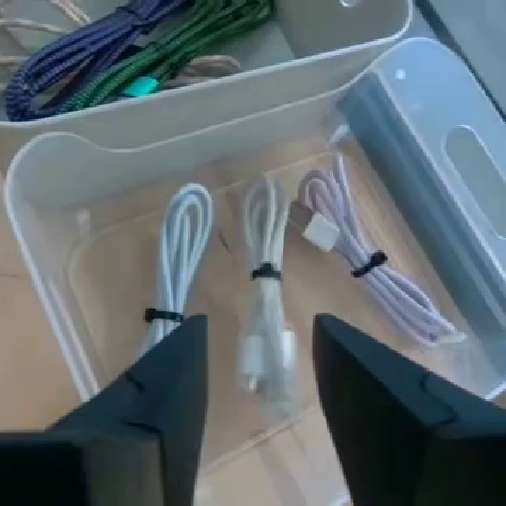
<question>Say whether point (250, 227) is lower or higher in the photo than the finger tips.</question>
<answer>Higher</answer>
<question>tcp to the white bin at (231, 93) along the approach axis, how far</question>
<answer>8.5 centimeters</answer>
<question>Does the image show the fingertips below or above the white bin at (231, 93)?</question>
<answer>Below</answer>
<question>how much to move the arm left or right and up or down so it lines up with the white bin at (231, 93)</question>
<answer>Left: 0.8 centimeters; up: 5.2 centimeters</answer>
